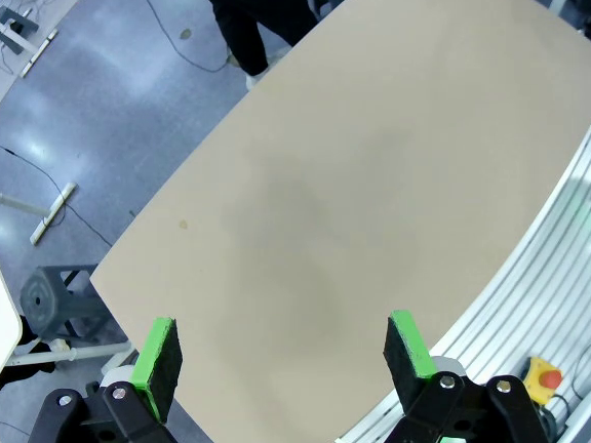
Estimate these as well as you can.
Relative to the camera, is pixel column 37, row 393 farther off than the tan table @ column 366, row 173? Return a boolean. true
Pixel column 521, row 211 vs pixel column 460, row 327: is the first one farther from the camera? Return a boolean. false
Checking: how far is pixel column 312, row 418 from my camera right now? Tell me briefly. Close to 593 mm.
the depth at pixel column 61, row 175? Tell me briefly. 2013 mm from the camera.
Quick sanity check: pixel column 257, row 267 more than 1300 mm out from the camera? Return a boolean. false
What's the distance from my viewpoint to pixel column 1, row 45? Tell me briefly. 2659 mm or so.
